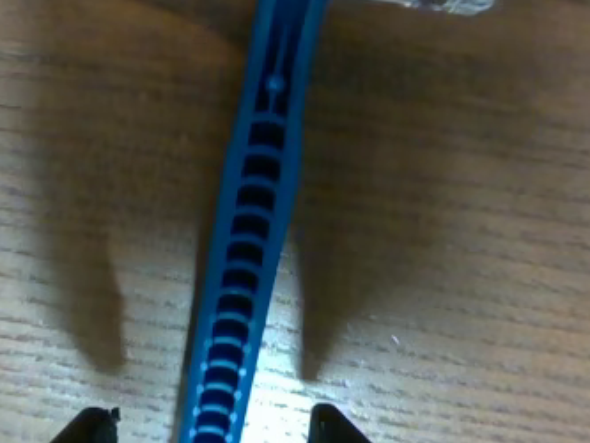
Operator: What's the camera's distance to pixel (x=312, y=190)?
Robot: Roughly 9.4 cm from the viewpoint.
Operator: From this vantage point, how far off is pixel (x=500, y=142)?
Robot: It's about 9.5 cm away.
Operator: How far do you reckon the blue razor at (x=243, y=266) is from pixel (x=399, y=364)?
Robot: Close to 3.7 cm.
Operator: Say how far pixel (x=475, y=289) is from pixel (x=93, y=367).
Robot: Looks like 6.9 cm.
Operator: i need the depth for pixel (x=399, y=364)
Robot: Somewhere near 10.7 cm.
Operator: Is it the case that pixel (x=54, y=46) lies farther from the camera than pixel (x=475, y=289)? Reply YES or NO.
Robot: NO
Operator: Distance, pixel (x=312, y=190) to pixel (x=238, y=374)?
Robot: Roughly 3.3 cm.
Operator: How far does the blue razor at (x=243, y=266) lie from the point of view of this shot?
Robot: The blue razor at (x=243, y=266) sits about 8.9 cm away.
